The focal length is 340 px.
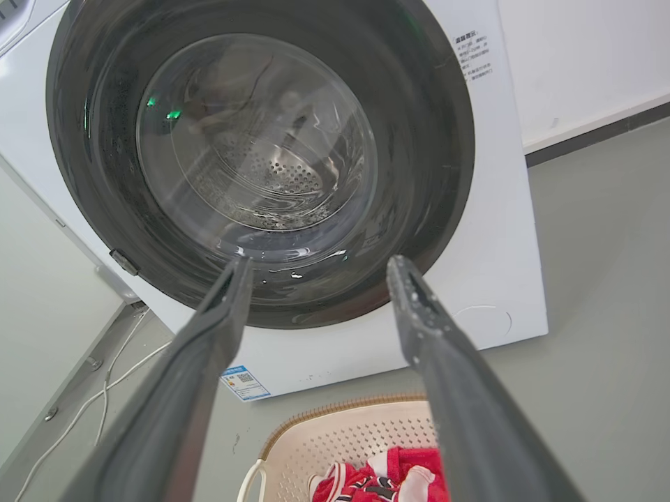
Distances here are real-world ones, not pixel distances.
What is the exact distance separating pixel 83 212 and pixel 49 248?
95.1 centimetres

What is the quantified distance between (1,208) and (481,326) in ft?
4.582

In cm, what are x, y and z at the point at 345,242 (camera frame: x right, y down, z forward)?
(1.3, -1.2, 47.2)

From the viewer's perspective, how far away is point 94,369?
119.4 centimetres

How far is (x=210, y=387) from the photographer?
78mm

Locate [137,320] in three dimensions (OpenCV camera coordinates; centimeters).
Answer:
(-81.8, 28.7, 136.6)

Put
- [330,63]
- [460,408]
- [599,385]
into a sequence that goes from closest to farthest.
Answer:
1. [460,408]
2. [330,63]
3. [599,385]

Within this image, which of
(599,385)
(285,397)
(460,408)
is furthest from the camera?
(285,397)

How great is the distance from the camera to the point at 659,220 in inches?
27.88

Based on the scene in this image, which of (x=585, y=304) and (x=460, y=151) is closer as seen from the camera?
(x=460, y=151)

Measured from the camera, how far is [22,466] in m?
0.901

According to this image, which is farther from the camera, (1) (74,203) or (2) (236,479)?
(2) (236,479)

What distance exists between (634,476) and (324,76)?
1.992 feet

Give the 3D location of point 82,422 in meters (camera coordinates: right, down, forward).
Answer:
(-0.767, 0.525, 0.981)

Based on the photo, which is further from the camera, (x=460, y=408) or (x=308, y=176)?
(x=308, y=176)

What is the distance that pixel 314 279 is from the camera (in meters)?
0.493

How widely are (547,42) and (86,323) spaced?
1.653 meters

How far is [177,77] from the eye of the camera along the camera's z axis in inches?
14.70

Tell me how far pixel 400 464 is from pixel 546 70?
960mm

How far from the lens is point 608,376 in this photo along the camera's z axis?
0.533 m

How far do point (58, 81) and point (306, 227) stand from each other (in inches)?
13.42

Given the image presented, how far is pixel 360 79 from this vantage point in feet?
1.139

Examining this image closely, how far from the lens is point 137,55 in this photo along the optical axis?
343 mm
